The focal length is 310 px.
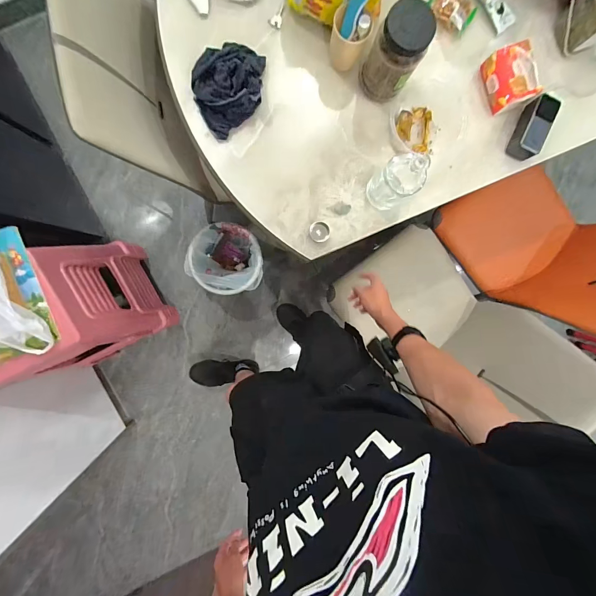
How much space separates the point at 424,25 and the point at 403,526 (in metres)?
0.737

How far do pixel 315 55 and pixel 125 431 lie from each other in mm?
1599

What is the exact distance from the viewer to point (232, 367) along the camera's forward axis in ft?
4.300

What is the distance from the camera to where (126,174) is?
1393 millimetres

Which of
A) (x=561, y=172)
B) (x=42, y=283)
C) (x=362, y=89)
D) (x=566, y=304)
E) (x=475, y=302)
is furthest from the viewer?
(x=561, y=172)

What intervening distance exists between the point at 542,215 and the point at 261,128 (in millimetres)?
1051

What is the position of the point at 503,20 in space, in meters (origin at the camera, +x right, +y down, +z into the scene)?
(0.475, -0.639, 0.718)

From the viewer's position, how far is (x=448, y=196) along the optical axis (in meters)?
0.747

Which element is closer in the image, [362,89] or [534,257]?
[362,89]

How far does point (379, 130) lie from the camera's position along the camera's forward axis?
719 millimetres

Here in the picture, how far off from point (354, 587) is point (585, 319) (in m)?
1.340

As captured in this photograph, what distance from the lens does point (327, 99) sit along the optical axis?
700 mm

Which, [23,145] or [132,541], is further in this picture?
[132,541]

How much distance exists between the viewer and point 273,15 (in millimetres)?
678

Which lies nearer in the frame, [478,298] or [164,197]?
[478,298]

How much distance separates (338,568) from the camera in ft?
0.767

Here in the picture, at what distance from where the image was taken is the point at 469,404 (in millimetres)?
351

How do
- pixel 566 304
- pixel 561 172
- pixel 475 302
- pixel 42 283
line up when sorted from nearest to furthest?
pixel 42 283 < pixel 475 302 < pixel 566 304 < pixel 561 172

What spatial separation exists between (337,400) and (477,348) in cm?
83.1

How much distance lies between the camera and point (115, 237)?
139.4 centimetres

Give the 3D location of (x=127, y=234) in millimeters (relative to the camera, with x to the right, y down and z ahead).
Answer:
(-773, -286, 1409)

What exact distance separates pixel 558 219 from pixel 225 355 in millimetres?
1408

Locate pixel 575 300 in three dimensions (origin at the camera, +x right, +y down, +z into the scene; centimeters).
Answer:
(103.2, 0.9, 115.6)
